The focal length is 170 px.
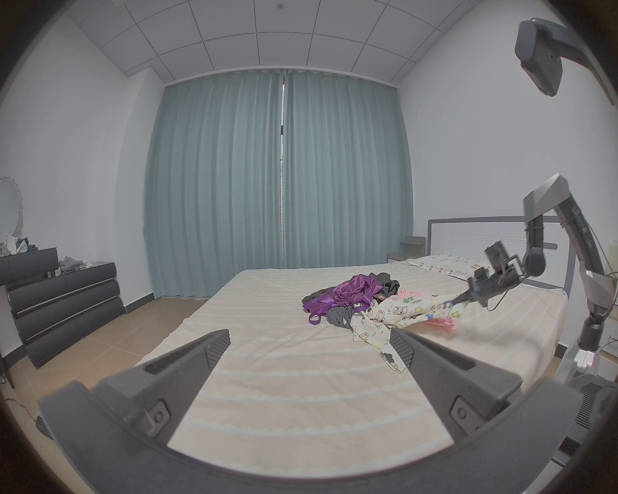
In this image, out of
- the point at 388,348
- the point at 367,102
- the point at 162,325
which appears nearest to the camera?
the point at 388,348

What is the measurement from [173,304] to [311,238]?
70.72 inches

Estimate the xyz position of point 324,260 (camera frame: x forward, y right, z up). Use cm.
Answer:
(182.6, 16.8, -14.4)

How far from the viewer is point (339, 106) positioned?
5.545 ft

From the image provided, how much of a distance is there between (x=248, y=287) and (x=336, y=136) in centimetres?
182.5

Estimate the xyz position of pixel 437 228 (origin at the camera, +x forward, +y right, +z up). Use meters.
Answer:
(1.524, 1.359, 0.198)

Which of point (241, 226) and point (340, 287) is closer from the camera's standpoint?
point (340, 287)

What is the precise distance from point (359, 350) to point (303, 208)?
1506 millimetres

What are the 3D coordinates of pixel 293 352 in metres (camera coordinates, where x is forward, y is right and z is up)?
(0.428, -0.044, -0.296)

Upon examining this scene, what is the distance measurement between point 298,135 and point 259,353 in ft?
6.472

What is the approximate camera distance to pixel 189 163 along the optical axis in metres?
1.539

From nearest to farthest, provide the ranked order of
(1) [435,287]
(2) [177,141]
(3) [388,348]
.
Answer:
(3) [388,348], (1) [435,287], (2) [177,141]

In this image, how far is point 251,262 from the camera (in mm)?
1712

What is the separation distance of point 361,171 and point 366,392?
1978 mm

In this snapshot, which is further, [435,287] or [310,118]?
[310,118]

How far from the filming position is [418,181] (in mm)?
1782

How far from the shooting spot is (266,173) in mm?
1653

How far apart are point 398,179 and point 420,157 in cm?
38.3

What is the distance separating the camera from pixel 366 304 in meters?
0.566

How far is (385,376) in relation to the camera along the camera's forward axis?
312 mm

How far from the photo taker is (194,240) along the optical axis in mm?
1637

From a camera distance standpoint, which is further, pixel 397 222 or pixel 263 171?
pixel 397 222

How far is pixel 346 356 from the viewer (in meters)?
0.399
